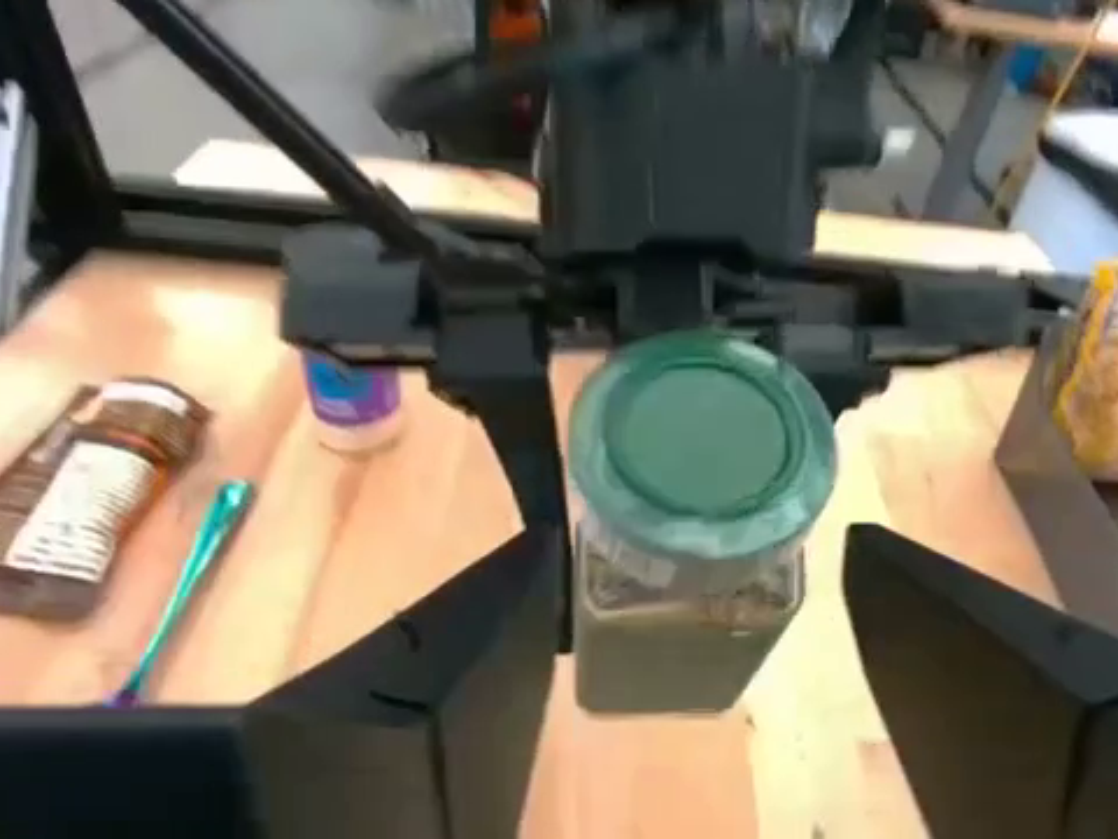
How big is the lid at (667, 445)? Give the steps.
Actual size ≈ 4.2 cm
Opposite edges: (569, 445), (832, 445)
Size in the image = 832 - 569 = 263 px
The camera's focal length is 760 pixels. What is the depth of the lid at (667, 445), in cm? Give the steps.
Distance from the camera = focal length × actual size / size in the image = 760 × 4.2 / 263 = 12.1 cm
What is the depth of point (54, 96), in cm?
44.6
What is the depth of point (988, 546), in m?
0.405
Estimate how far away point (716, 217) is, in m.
0.135
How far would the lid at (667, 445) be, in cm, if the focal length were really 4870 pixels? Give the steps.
Distance from the camera = focal length × actual size / size in the image = 4870 × 4.2 / 263 = 77.8 cm
